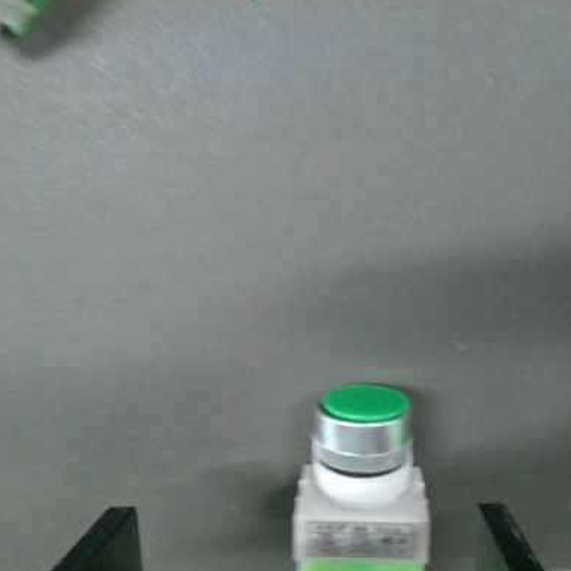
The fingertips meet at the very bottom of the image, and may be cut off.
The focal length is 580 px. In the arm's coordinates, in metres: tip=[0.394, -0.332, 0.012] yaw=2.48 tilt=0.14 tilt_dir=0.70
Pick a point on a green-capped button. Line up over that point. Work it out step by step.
Green-capped button: at (357, 401)
Where the gripper would land: (309, 543)
Error right in the picture ≈ 0.014 m
Error up in the picture ≈ 0.040 m
Picture right, in the arm's axes = (cos(yaw), sin(yaw)) = (cos(2.48), sin(2.48)) = (-0.789, 0.614)
Picture up, in the arm's axes = (-sin(yaw), cos(yaw)) = (-0.614, -0.789)
Move = error right × picture right + error up × picture up = 0.014 × (-0.789, 0.614) + 0.040 × (-0.614, -0.789) = (-0.036, -0.023) m
Goal = tip + move = (0.394, -0.332) + (-0.036, -0.023) = (0.358, -0.355) m
Length of the move = √((-0.036)² + (-0.023)²) = 0.043 m
Lined up before the move (within 0.02 m)? 0.043 ≥ 0.02, so no
